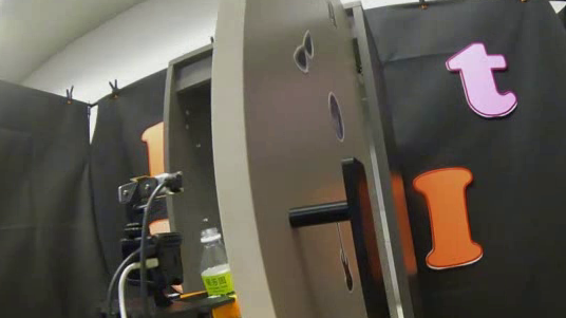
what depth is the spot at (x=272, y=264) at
12.9 cm
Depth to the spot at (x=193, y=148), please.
66.5 cm
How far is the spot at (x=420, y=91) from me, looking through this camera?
85.4 cm
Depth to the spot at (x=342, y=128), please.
32.3 cm
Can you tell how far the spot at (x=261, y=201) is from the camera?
13.6 cm
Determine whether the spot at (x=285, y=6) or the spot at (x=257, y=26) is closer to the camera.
the spot at (x=257, y=26)
